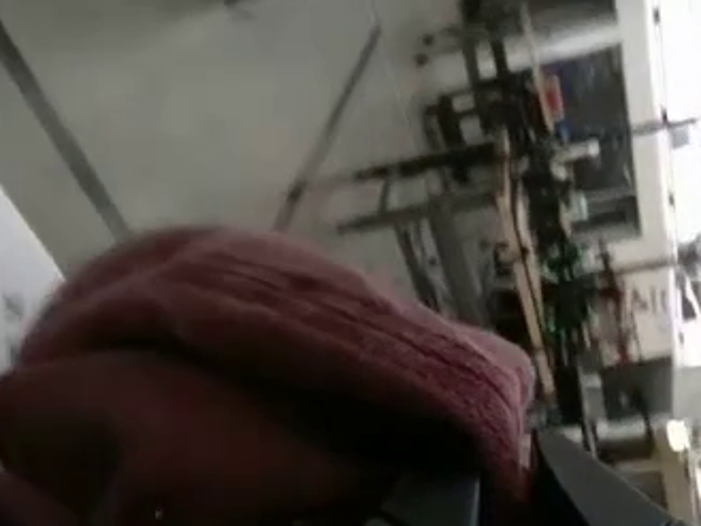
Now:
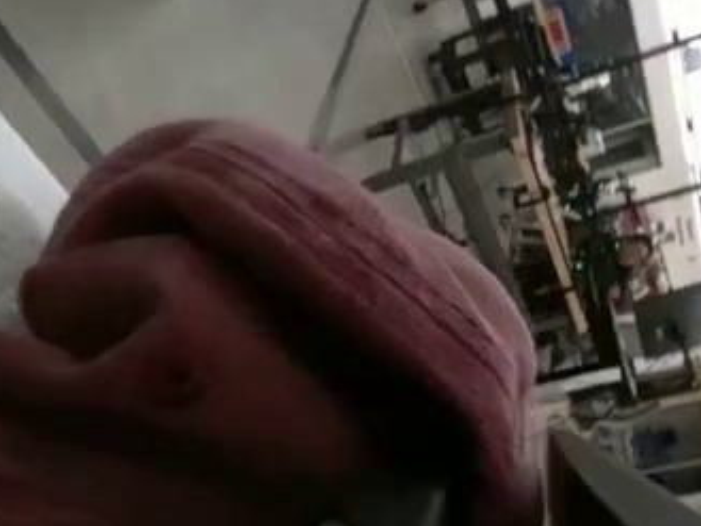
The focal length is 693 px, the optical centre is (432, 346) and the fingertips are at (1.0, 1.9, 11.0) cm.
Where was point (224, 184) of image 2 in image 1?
[209, 287]
